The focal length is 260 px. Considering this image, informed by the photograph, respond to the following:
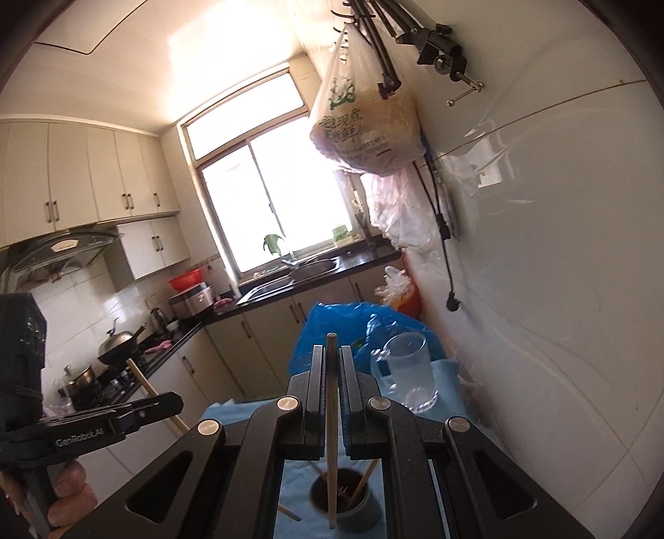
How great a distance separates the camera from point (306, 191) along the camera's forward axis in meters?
1.969

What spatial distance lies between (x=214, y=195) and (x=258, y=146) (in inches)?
23.26

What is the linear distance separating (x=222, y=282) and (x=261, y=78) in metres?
1.942

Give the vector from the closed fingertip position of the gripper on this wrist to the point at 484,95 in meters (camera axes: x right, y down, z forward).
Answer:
(0.182, -0.259, 0.059)

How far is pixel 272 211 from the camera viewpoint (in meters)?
2.038

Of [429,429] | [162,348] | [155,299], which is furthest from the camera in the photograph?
[155,299]

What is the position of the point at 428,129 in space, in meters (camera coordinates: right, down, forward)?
(0.193, -0.303, 0.392)

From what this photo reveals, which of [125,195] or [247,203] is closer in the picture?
[125,195]

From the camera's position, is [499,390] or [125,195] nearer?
[499,390]

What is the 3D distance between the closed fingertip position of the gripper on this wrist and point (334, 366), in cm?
1.5

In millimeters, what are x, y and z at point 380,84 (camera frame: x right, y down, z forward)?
(96, -363, 342)

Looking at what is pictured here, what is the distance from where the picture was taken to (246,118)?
5.955ft

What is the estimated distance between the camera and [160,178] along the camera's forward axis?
1759mm

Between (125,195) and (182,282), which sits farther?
(182,282)

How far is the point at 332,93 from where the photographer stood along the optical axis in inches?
15.46

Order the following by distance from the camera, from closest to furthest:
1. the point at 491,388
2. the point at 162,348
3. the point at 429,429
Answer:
the point at 429,429, the point at 491,388, the point at 162,348

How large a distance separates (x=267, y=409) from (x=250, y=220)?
2212mm

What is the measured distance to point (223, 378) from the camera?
1698 millimetres

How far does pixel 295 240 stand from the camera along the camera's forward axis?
6.908 feet

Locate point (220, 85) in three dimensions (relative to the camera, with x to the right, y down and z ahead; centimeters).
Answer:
(-94.0, -177.3, 155.6)

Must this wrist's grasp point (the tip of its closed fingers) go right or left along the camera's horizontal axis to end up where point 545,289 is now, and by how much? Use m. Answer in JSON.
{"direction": "right", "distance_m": 0.269}

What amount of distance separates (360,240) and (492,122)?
1.758m

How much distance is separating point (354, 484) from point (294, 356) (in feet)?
1.899

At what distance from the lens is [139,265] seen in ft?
4.816

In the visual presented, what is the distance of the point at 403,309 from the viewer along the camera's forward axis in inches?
48.56

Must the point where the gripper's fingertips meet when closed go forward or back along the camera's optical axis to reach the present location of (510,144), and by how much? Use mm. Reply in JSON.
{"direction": "forward", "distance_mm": 68}

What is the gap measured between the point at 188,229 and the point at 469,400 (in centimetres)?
238.6
